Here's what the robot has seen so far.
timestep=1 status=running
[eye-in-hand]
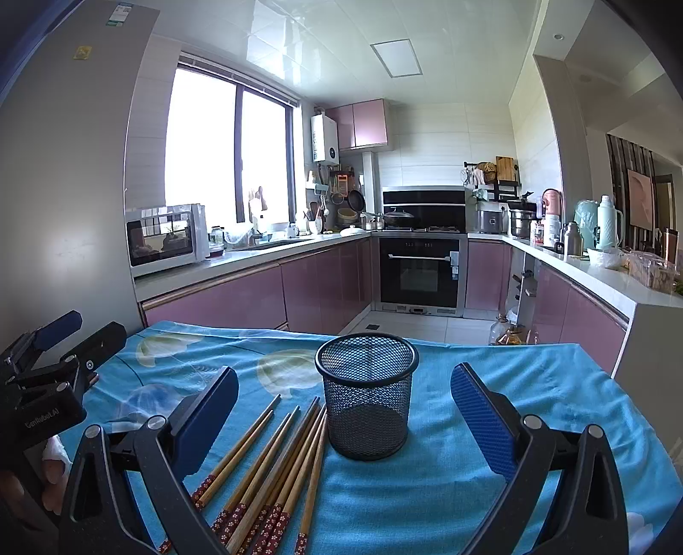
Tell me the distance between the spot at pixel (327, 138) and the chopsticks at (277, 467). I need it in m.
2.86

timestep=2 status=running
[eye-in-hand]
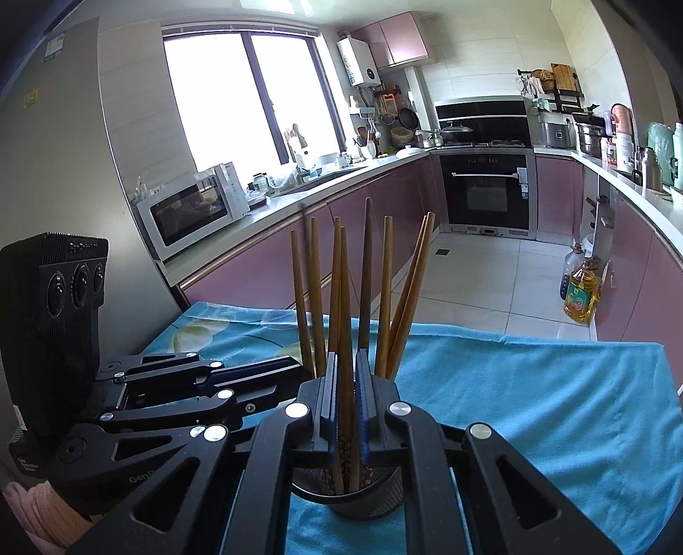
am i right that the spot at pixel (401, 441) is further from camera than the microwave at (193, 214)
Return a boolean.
False

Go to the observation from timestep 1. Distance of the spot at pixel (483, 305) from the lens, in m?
2.21

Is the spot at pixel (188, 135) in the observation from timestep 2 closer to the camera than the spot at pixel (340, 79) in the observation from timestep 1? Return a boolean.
True

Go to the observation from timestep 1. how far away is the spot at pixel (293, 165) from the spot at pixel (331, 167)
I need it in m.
0.52

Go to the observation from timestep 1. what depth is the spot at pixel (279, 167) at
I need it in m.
2.28

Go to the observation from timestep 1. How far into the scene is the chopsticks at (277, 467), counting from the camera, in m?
0.20

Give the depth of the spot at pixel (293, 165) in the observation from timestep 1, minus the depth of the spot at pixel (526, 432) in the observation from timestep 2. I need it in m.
2.21

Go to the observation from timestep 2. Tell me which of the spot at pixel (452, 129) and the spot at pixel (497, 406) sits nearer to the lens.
spot at pixel (497, 406)

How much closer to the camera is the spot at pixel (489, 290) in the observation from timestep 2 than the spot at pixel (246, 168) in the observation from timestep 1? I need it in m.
0.40

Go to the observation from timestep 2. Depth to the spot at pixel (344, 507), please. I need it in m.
0.15

